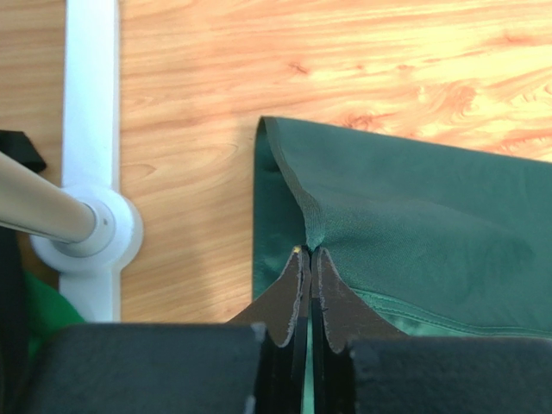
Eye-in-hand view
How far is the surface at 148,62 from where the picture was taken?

29.6 centimetres

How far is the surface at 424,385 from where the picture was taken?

2.9 centimetres

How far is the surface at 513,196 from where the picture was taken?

32.6 centimetres

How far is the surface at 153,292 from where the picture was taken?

26.2 centimetres

